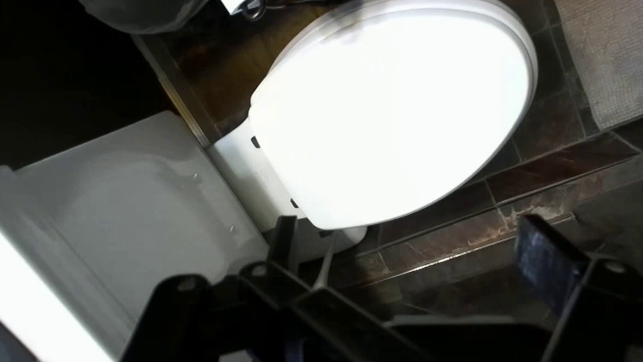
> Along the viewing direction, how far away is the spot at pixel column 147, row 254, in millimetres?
554mm.
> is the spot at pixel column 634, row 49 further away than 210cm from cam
No.
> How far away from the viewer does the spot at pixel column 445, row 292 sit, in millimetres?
1032mm.
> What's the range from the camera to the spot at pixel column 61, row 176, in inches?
19.0in.
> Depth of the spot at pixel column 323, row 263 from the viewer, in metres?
0.959m.
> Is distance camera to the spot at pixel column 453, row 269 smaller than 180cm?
Yes.
